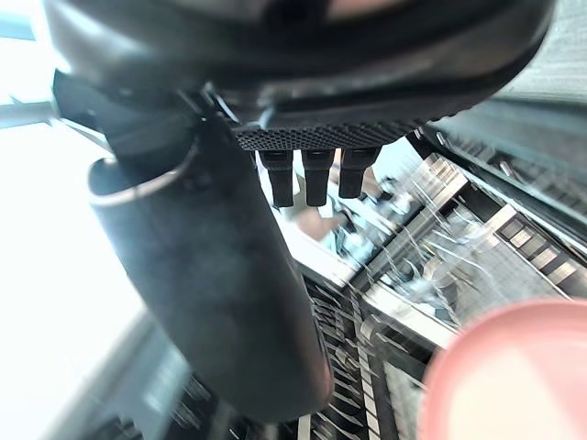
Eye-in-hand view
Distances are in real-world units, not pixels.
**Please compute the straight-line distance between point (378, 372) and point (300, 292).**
The distance of point (378, 372) from point (300, 292) is about 49.1 centimeters.

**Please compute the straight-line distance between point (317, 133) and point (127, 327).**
The distance of point (317, 133) from point (127, 327) is about 31.4 centimeters.

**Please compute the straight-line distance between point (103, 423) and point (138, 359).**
The distance of point (103, 423) from point (138, 359) is about 6.1 centimeters.

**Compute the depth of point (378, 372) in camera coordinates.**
The camera sees point (378, 372) at a depth of 47.7 centimeters.

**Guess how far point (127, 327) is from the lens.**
The distance between the lens and point (127, 327) is 29.4 centimeters.

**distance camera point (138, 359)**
The distance from the camera to point (138, 359) is 27.7 centimeters.

